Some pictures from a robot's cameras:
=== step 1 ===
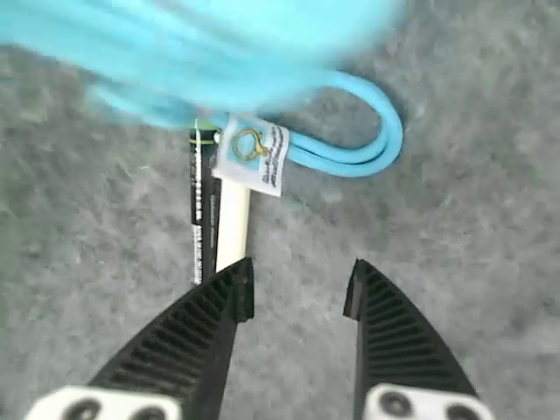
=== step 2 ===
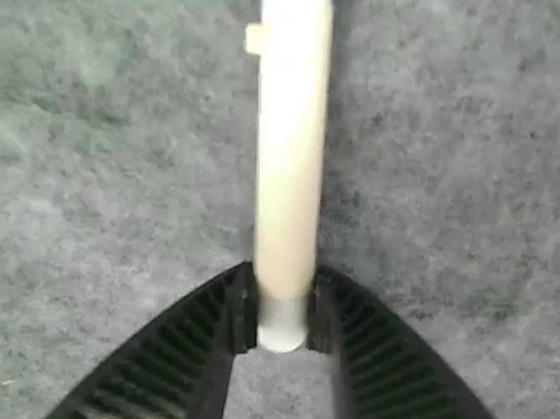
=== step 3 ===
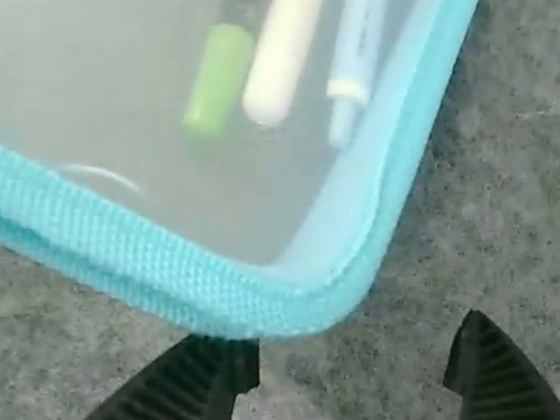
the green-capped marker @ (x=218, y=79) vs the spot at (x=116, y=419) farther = the green-capped marker @ (x=218, y=79)
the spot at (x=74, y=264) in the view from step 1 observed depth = 19.6 cm
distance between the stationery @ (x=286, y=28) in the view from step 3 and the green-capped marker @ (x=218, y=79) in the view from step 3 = 2.6 cm
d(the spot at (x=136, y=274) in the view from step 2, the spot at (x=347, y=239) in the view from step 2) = 5.0 cm
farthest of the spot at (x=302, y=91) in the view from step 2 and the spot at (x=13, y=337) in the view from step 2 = the spot at (x=13, y=337) in the view from step 2
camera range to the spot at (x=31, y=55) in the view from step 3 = 16.8 cm
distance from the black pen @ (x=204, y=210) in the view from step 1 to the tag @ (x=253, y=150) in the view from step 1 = 3.6 cm
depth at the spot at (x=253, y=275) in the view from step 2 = 12.6 cm
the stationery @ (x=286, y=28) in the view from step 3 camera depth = 17.1 cm
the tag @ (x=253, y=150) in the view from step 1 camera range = 17.4 cm
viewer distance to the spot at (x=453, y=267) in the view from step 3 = 18.2 cm
